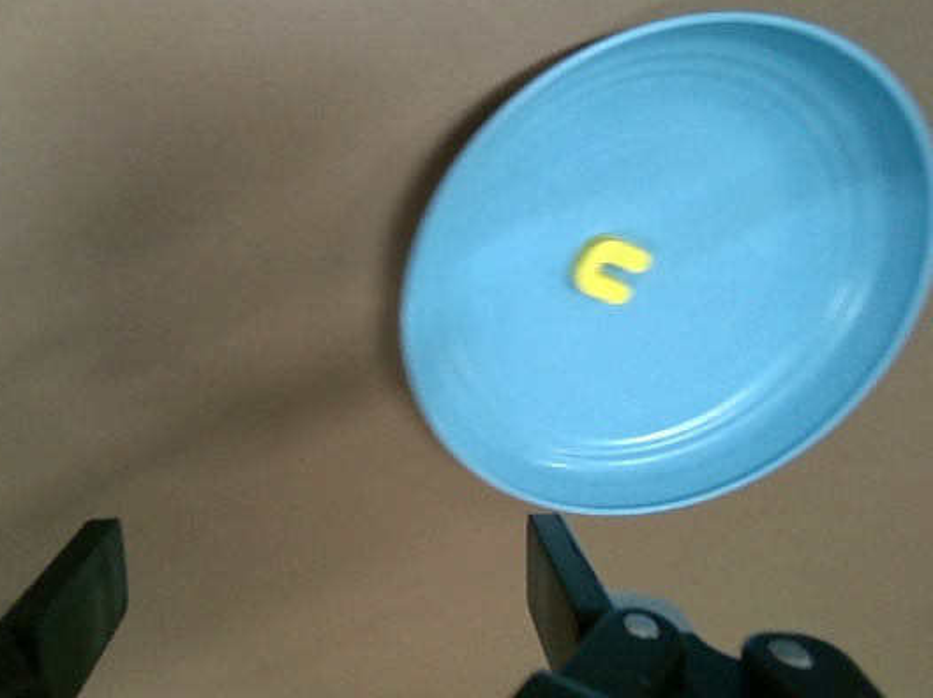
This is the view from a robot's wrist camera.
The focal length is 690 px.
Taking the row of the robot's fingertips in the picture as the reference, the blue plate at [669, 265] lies above it.
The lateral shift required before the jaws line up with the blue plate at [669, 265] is 12.7 centimeters to the right.
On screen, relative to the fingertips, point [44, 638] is lower.
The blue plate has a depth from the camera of 26.3 centimeters.
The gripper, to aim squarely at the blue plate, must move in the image up.
